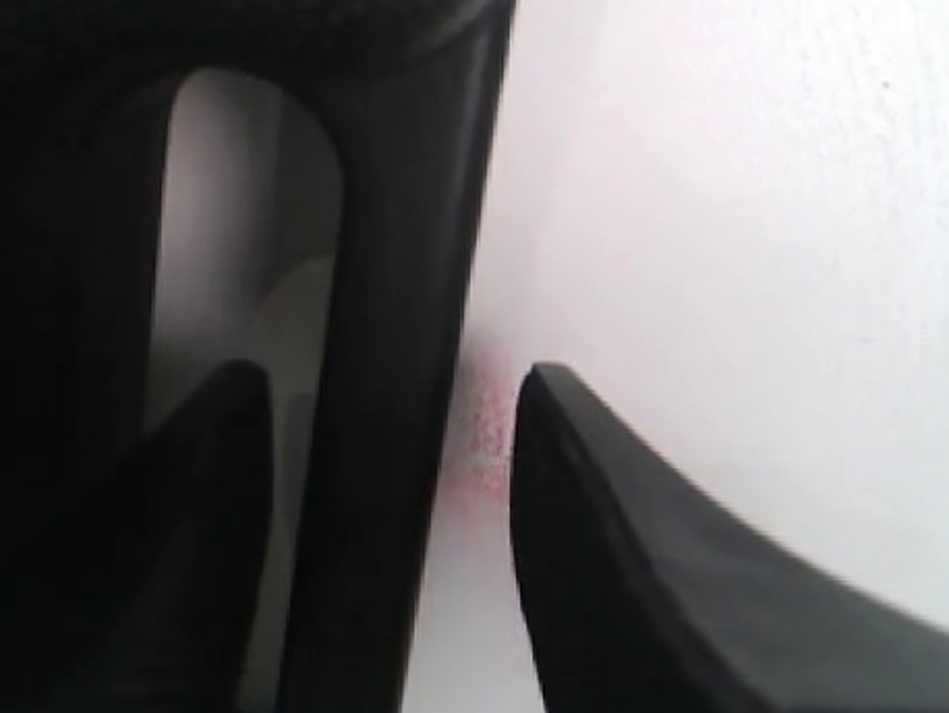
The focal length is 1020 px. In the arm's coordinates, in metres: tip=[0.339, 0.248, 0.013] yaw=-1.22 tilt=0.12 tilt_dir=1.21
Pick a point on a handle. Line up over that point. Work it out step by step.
Handle: pixel (403, 270)
Spot straight below the gripper: (392, 492)
Gap right in the picture ≈ 0.001 m
Gap up in the picture ≈ 0.032 m
Picture right, in the arm's axes = (cos(yaw), sin(yaw)) = (cos(-1.22), sin(-1.22)) = (0.344, -0.939)
Picture up, in the arm's axes = (-sin(yaw), cos(yaw)) = (0.939, 0.344)
Move = gap right × picture right + gap up × picture up = 0.001 × (0.344, -0.939) + 0.032 × (0.939, 0.344) = (0.030, 0.010) m
Goal = tip + move = (0.339, 0.248) + (0.030, 0.010) = (0.369, 0.258) m
Length of the move = √(0.030² + 0.010²) = 0.032 m
Lined up to begin with (within 0.02 m)? 0.032 ≥ 0.02, so no
